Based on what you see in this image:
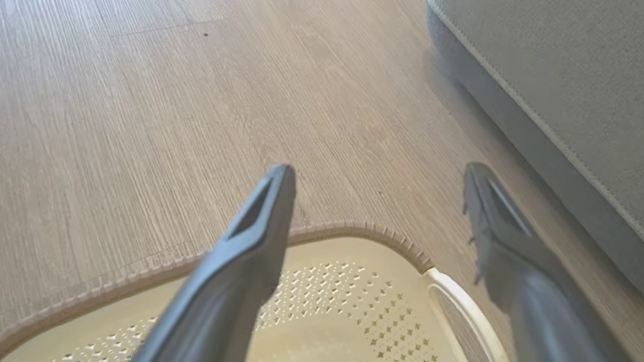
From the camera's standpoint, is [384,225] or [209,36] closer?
[384,225]

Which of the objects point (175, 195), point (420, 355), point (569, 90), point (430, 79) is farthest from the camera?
point (430, 79)

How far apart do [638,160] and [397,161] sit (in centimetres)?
27.2

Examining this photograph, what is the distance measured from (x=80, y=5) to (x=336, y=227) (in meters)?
0.53

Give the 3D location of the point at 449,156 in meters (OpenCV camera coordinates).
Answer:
(0.170, -0.032, 0.558)

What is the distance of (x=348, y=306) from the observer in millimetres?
409

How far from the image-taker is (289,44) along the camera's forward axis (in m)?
0.62

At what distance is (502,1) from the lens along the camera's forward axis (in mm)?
428

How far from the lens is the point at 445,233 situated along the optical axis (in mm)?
500

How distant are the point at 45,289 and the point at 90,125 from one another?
0.18 metres

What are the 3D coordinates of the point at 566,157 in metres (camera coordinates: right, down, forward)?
(0.270, -0.024, 0.438)

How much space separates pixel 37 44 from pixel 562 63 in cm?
62.6

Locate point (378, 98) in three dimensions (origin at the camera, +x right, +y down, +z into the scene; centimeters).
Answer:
(7.9, -11.8, 59.4)

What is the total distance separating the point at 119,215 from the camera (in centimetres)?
46.7

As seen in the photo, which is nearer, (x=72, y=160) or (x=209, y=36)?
(x=72, y=160)

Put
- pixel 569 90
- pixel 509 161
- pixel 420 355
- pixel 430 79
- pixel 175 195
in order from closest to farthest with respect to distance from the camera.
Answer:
pixel 420 355 → pixel 569 90 → pixel 175 195 → pixel 509 161 → pixel 430 79

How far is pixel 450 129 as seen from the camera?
0.58 metres

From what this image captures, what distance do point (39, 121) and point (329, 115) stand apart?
324mm

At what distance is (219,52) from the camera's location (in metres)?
0.60

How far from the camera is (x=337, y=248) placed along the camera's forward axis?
1.079 ft

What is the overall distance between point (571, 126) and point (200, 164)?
1.349 ft

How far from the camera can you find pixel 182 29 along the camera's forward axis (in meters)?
0.61

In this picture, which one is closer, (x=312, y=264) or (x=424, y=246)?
(x=312, y=264)
